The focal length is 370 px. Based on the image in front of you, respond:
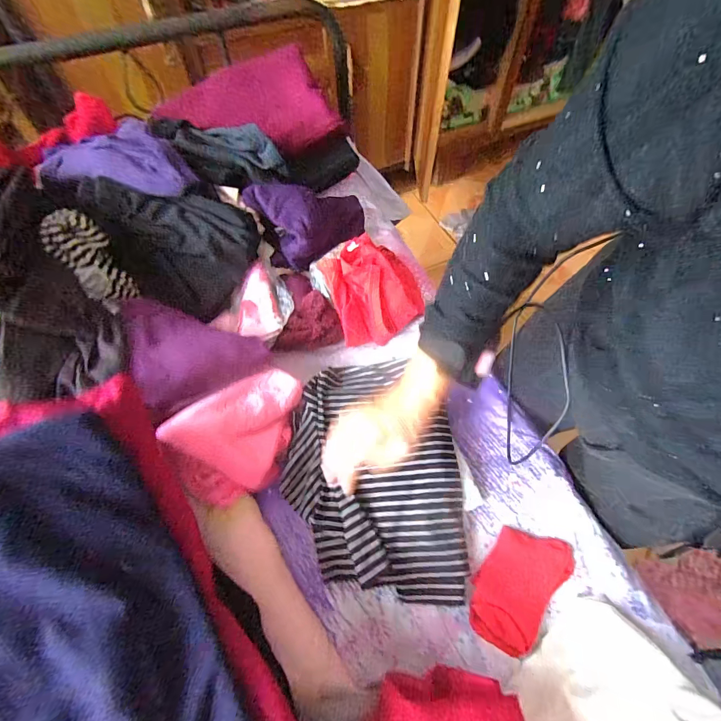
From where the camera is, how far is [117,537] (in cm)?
36.1

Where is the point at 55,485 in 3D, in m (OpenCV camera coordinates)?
(-0.290, 0.119, 0.354)

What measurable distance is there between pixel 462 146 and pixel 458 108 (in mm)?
192

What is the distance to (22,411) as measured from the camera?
14.19 inches

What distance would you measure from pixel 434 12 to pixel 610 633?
1753 millimetres

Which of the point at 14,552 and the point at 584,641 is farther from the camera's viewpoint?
the point at 584,641

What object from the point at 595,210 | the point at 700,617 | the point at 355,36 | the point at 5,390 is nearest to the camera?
the point at 595,210

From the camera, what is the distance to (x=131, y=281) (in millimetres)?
647

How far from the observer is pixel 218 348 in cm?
56.5

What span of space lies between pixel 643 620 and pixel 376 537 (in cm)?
36.2

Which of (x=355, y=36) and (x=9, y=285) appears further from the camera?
(x=355, y=36)

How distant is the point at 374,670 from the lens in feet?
1.476

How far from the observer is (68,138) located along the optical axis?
0.733m

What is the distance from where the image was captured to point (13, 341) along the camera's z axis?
46.5 cm

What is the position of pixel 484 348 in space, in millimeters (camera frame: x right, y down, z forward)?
(138, -14, 416)

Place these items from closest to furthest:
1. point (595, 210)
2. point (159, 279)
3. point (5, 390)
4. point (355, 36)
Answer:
point (595, 210), point (5, 390), point (159, 279), point (355, 36)

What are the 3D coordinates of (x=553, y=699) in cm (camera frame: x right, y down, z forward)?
(22.6, 39.8, 43.8)

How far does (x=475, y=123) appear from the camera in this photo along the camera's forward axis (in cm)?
175.6

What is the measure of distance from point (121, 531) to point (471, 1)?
195.1 centimetres

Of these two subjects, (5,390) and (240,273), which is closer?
(5,390)

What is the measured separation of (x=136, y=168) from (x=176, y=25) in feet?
1.016

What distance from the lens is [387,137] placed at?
1.696 m

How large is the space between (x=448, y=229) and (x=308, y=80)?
1131 millimetres
